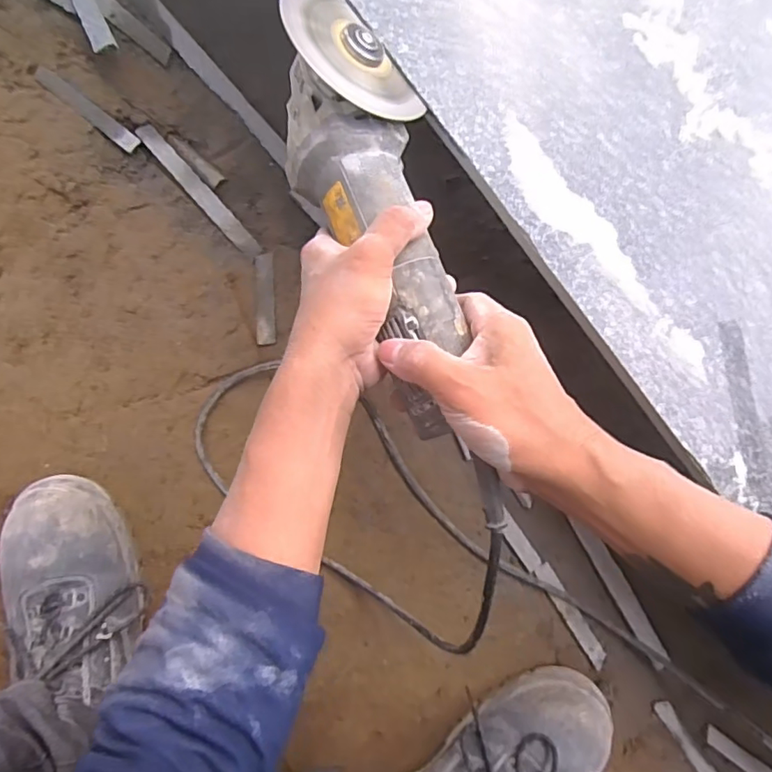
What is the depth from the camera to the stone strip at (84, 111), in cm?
55.0
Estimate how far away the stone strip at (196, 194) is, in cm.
55.1
